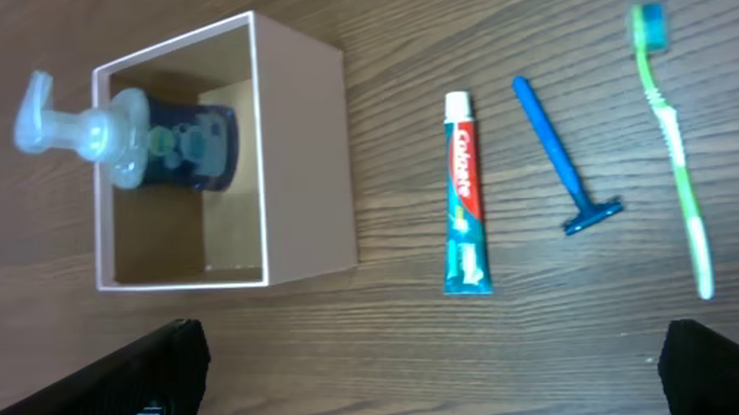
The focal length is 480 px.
So is the bottle at pixel x=157, y=141 closer to the fingertips, or the small toothpaste tube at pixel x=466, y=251?
the small toothpaste tube
What is the projected distance from the fingertips to the blue handle along the approach direction? Spell it out.
twenty-four centimetres
How big is the gap between the gripper tips and the blue razor? Spell it out.
twenty-four centimetres
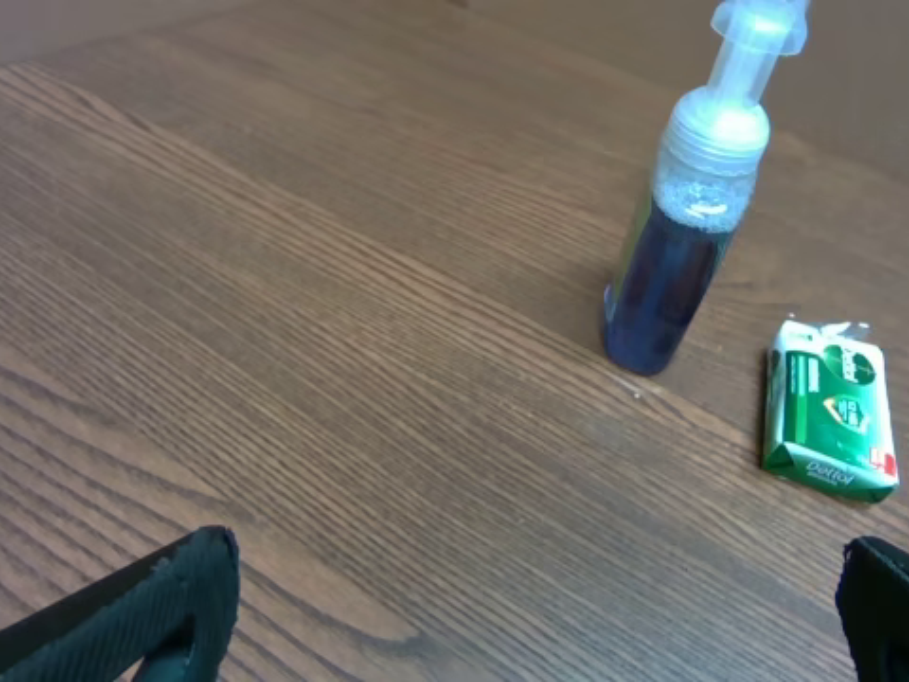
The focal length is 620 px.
What is the projected distance from the fingertips to the green-and-white Dettol pack along the approach direction? Spell it out.
fifteen centimetres
How big is the gap between the gripper tips and the bottle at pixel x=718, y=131? Spell it out.
twenty centimetres
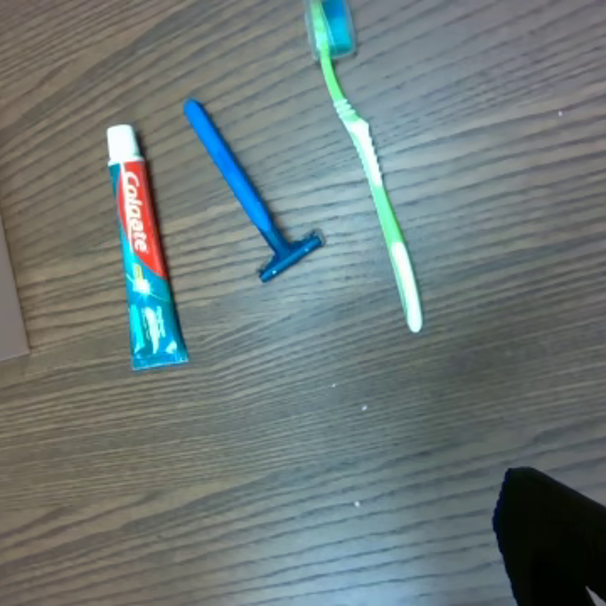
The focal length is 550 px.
What is the projected distance from the fingertips to the blue handle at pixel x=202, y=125 along the approach direction? Spell it out.
twenty-six centimetres
How big is the gap between the gripper tips and the toothpaste tube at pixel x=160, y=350? Spell it out.
twenty-four centimetres
